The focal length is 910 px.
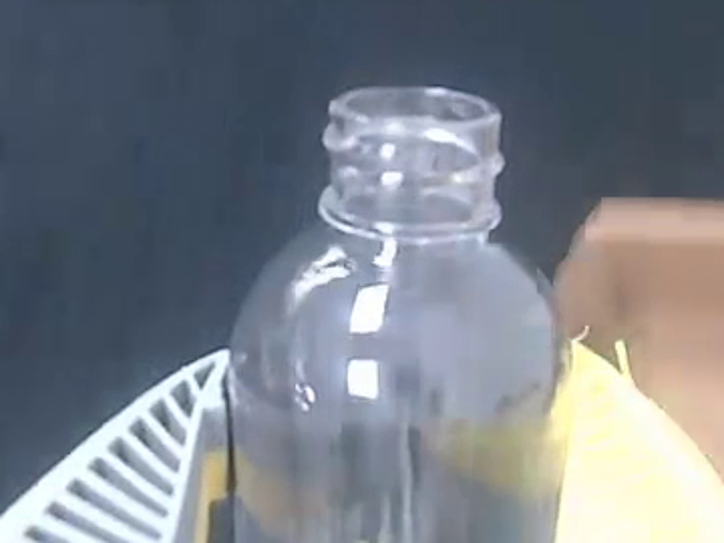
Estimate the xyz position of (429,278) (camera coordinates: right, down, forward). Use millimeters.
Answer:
(8, 1, 109)

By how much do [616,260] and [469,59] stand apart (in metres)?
0.125

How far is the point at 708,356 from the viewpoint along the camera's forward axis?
0.308 metres

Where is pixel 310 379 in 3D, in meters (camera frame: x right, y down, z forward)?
(-0.006, 0.013, 0.108)

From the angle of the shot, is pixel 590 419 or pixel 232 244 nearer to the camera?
pixel 590 419

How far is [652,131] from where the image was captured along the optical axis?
1.166 ft

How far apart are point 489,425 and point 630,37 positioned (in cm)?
31.1

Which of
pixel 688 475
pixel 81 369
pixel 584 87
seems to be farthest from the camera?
pixel 584 87

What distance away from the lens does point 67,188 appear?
33.5cm

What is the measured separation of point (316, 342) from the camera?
0.109 m

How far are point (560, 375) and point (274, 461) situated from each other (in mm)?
36

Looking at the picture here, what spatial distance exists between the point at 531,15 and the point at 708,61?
0.074 meters

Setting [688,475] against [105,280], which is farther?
[105,280]

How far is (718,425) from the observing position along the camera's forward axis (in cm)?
30.0

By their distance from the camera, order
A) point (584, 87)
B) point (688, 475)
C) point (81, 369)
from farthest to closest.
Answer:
1. point (584, 87)
2. point (81, 369)
3. point (688, 475)

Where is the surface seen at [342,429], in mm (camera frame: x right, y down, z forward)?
(-2, 18, 106)

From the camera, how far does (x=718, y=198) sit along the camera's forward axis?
342mm

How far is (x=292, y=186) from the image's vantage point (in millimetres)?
337

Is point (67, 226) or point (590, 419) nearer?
point (590, 419)

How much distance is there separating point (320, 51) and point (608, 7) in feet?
0.407

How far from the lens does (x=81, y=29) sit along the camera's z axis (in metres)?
0.373

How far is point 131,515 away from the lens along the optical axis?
98mm
